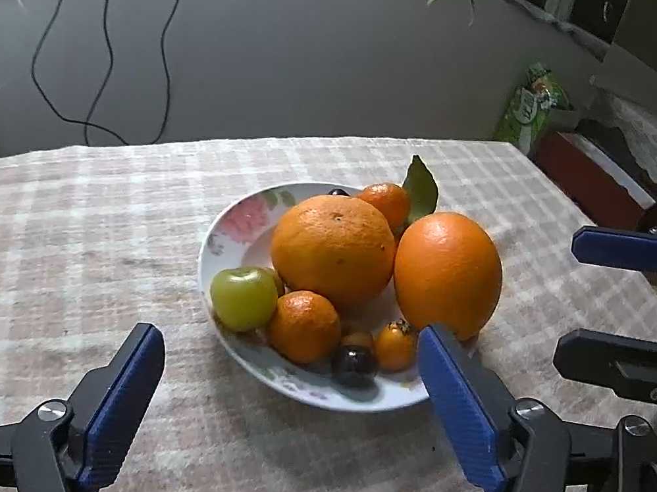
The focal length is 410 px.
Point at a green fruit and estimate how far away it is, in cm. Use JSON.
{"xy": [244, 298], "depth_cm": 19.0}
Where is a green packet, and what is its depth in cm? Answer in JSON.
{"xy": [530, 109], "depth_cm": 82.4}
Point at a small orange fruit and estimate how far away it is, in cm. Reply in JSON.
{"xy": [394, 345], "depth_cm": 20.2}
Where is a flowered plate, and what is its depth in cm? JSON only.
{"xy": [226, 237], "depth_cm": 25.1}
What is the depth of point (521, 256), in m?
0.33
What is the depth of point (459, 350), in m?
0.10
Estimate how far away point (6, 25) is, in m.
0.42
